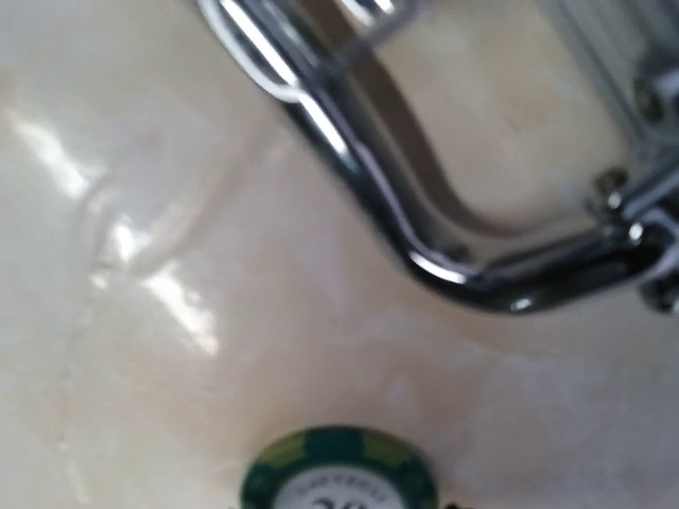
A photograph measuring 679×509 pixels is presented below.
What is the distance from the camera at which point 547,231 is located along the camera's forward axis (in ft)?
0.27

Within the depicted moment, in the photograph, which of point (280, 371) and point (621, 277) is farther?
point (280, 371)

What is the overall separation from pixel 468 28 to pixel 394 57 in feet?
0.04

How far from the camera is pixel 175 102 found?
8.0cm

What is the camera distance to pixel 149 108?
8.1cm

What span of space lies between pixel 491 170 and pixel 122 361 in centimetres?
7.2

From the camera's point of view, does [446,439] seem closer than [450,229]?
No

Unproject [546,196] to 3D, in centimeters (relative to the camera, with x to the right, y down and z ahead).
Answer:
(3.4, -0.9, 8.2)

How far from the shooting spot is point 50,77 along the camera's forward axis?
0.08 metres

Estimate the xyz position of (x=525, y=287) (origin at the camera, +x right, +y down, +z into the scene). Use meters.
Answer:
(0.025, 0.004, 0.068)

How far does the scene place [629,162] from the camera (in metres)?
0.08

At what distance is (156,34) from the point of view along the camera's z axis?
0.253 ft

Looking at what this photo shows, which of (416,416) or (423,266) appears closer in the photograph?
(423,266)

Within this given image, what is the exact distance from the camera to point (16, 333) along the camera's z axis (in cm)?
9.4

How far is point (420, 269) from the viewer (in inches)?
2.97

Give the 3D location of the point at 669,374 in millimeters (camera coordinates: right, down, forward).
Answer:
(64, 23, 92)

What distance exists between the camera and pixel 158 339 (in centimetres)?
9.3

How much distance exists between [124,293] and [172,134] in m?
0.03

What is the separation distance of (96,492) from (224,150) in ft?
0.26

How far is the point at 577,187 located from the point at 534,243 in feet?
0.07
